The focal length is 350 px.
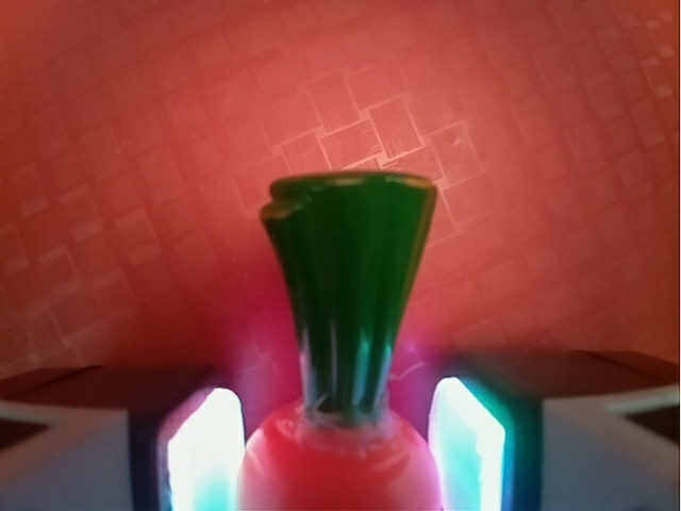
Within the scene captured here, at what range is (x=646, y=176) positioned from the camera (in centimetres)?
7.0

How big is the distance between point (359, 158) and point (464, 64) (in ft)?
0.095

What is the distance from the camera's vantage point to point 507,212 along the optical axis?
70 millimetres

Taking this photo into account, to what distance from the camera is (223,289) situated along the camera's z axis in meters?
0.070

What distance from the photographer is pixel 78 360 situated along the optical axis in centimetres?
6.9

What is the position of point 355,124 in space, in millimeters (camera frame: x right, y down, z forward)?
(6, -27, 68)

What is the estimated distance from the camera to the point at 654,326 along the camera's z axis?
2.82 inches

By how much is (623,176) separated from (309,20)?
0.073 metres

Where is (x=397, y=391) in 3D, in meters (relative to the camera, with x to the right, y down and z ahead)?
(0.015, 0.026, 0.071)

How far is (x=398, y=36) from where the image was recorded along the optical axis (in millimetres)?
68

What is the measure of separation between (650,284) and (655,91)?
0.143 feet

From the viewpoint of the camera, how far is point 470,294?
2.76 inches

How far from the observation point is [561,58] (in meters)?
0.068

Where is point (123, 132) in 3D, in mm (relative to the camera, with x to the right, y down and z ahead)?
(-40, -25, 67)

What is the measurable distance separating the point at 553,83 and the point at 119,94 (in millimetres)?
88

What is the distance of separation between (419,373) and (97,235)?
70 millimetres

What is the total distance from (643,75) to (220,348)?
10.9 centimetres

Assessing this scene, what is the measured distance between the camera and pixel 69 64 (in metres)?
0.066
